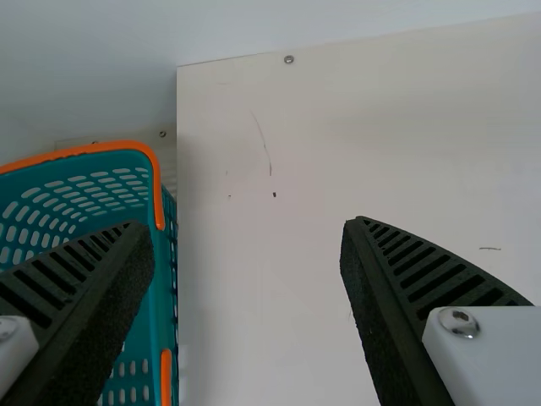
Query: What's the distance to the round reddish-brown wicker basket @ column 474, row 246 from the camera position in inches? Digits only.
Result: not in this picture
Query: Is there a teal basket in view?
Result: yes
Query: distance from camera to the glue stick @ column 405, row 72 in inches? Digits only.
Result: not visible
